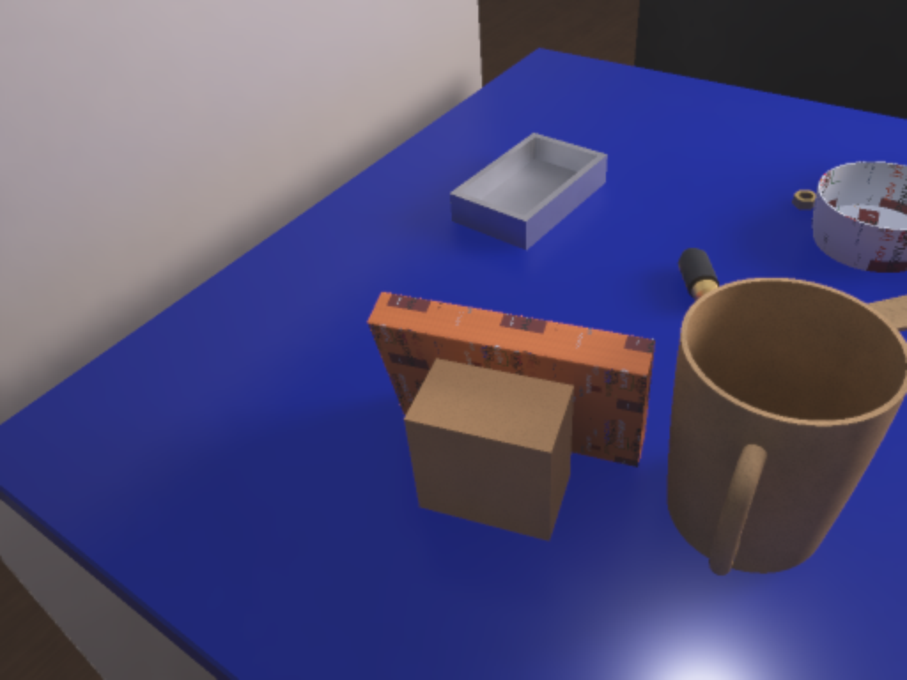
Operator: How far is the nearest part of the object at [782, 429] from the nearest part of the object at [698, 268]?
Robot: 121 millimeters.
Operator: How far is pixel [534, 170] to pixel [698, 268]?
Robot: 203 millimeters.
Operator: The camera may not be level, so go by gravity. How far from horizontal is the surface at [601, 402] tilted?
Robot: 77 deg.
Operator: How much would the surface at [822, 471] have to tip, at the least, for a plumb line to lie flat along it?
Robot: 2 deg.
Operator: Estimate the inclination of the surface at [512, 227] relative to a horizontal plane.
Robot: 89 deg.
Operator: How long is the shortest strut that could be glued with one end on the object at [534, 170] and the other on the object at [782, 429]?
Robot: 224 millimeters.
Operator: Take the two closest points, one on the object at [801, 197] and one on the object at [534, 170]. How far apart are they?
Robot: 152 millimeters.
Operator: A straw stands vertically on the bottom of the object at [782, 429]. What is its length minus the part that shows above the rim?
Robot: 112 millimeters.
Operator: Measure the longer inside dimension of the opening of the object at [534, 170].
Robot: 109 millimeters.
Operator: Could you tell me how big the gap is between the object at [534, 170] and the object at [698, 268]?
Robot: 108 millimeters.
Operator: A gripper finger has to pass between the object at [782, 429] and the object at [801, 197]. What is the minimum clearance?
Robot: 264 millimeters.
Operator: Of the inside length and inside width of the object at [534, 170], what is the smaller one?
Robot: 64 millimeters.
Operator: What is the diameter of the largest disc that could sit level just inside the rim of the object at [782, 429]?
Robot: 90 millimeters.
